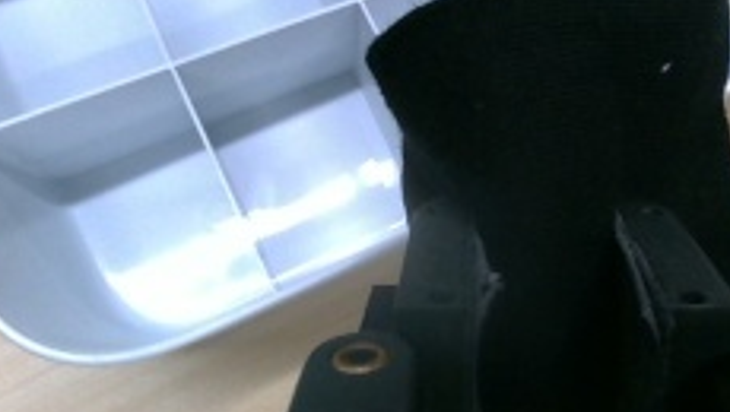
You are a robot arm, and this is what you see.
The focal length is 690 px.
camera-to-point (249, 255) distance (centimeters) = 26.0
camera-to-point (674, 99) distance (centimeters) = 9.1
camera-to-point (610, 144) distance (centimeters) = 9.0
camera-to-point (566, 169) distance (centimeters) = 9.0
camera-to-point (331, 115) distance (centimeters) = 27.3
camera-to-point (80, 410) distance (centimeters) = 24.8
